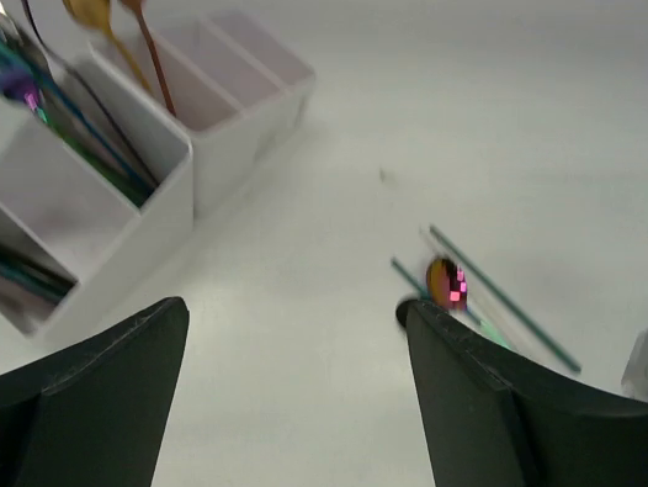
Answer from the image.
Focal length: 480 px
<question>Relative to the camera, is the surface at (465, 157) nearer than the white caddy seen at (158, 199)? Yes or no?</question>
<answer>no</answer>
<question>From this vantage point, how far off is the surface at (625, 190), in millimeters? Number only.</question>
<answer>523</answer>
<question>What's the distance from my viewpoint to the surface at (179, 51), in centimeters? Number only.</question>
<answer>33.6</answer>
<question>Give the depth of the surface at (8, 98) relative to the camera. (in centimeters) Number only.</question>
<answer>26.2</answer>
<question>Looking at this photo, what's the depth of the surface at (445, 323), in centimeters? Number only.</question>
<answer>11.8</answer>
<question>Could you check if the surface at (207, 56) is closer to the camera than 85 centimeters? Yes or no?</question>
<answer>yes</answer>
